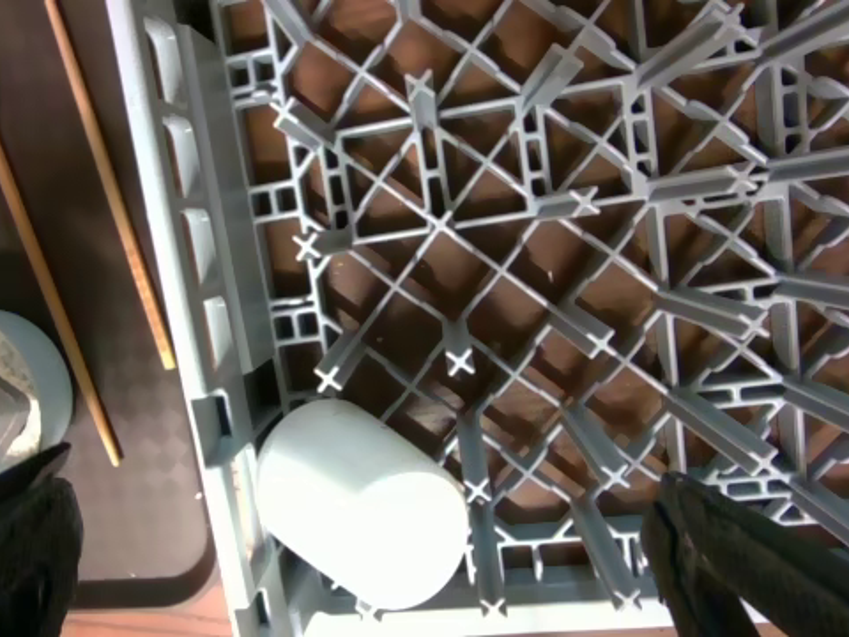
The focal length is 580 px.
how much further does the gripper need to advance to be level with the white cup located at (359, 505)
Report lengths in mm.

94 mm

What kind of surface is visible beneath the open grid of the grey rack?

A brown surface

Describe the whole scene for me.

A grey plastic rack with an open lattice base and upright prongs fills most of the view, and a white cup lies on its side in its lower left corner. To the left is a dark tray with two thin wooden sticks and a pale round container on it. Dark gripper fingers show at the lower left and lower right edges.

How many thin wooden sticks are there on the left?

There are two thin wooden sticks.

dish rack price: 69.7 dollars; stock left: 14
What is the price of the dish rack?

69.7 dollars

